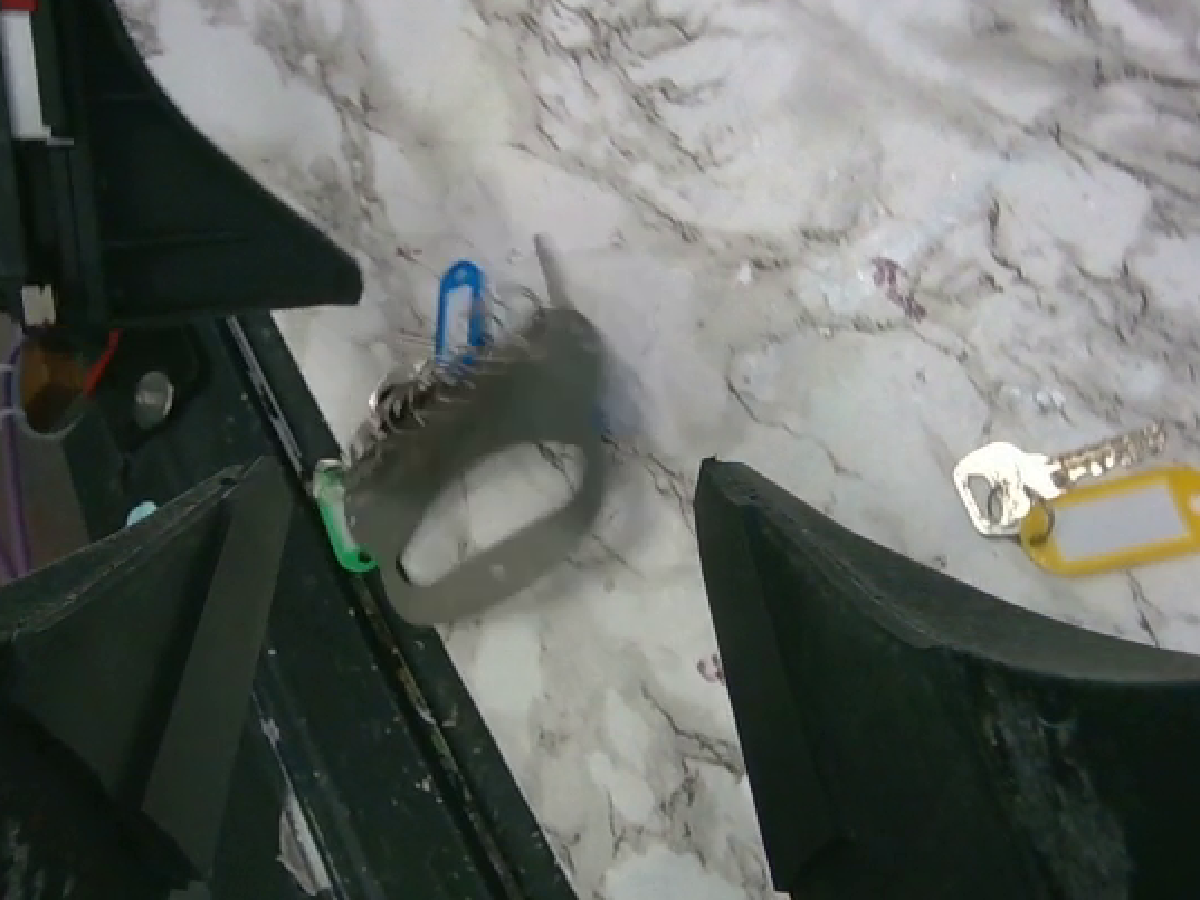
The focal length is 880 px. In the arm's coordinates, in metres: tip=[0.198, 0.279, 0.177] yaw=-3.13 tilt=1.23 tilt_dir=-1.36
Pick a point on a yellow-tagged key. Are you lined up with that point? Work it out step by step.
Yellow-tagged key: pixel (1154, 514)
Going straight down, the gripper lands at: (753, 559)
Error right in the picture ≈ 0.109 m
Error up in the picture ≈ 0.004 m
Picture right, in the arm's axes = (cos(yaw), sin(yaw)) = (cos(-3.13), sin(-3.13)) = (-1.000, -0.012)
Picture up, in the arm's axes = (-sin(yaw), cos(yaw)) = (0.012, -1.000)
Move = error right × picture right + error up × picture up = 0.109 × (-1.000, -0.012) + 0.004 × (0.012, -1.000) = (-0.109, -0.005) m
Goal = tip + move = (0.198, 0.279) + (-0.109, -0.005) = (0.089, 0.274) m
Length of the move = √((-0.109)² + (-0.005)²) = 0.109 m
Lined up (within 0.02 m)? 0.109 ≥ 0.02, so no
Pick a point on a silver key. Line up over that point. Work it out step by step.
Silver key: pixel (1015, 476)
Going straight down, the gripper lands at: (753, 559)
Error right in the picture ≈ 0.078 m
Error up in the picture ≈ 0.018 m
Picture right, in the arm's axes = (cos(yaw), sin(yaw)) = (cos(-3.13), sin(-3.13)) = (-1.000, -0.012)
Picture up, in the arm's axes = (-sin(yaw), cos(yaw)) = (0.012, -1.000)
Move = error right × picture right + error up × picture up = 0.078 × (-1.000, -0.012) + 0.018 × (0.012, -1.000) = (-0.078, -0.019) m
Goal = tip + move = (0.198, 0.279) + (-0.078, -0.019) = (0.120, 0.260) m
Length of the move = √((-0.078)² + (-0.019)²) = 0.080 m
Lined up before moving (within 0.02 m)? 0.080 ≥ 0.02, so no
